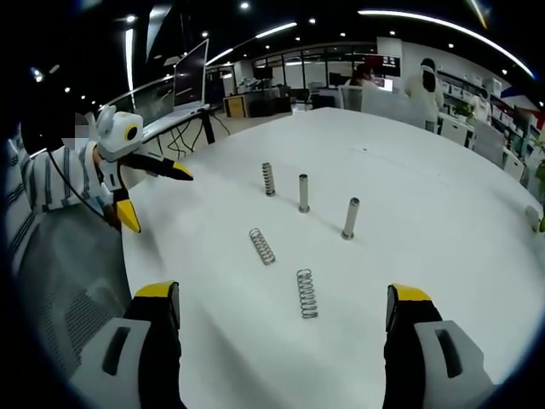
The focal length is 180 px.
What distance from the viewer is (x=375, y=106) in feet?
2.953

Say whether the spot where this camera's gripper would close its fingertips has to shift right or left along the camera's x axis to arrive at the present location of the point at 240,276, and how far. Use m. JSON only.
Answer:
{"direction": "left", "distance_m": 0.049}

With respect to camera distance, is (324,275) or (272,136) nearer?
(324,275)

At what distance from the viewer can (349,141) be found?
19.21 inches

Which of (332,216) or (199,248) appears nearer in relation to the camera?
(199,248)

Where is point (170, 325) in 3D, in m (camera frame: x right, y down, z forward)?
(-0.048, 0.051, 0.056)

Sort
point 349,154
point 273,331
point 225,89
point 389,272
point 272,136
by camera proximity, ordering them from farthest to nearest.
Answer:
point 225,89, point 272,136, point 349,154, point 389,272, point 273,331

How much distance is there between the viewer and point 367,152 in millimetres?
425

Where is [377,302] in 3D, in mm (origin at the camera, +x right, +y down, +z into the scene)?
(101, 98, 148)

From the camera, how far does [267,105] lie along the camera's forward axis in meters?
4.448

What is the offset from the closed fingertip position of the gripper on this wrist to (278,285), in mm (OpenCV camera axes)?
(-5, 22, 56)

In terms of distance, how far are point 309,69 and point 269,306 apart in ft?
19.763

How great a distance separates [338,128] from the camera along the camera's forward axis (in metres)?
0.612

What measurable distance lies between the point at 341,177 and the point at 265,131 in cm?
42.2

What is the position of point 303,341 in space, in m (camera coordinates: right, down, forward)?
(0.022, 0.122, 0.132)

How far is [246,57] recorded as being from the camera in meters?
4.496

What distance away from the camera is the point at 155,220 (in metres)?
0.292

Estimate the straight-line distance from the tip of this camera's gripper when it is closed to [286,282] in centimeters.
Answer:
6.2

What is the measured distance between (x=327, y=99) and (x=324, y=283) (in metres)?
4.732

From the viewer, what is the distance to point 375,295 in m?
0.155

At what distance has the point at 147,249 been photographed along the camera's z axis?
0.235 metres

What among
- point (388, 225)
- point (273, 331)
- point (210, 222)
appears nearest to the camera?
point (273, 331)

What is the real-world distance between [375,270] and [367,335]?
0.078 metres

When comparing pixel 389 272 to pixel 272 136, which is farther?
pixel 272 136

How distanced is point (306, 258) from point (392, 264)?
0.349ft

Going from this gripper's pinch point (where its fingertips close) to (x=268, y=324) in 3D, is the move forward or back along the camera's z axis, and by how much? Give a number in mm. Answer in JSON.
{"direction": "forward", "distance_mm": 23}

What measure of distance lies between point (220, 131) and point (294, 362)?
4.274 meters
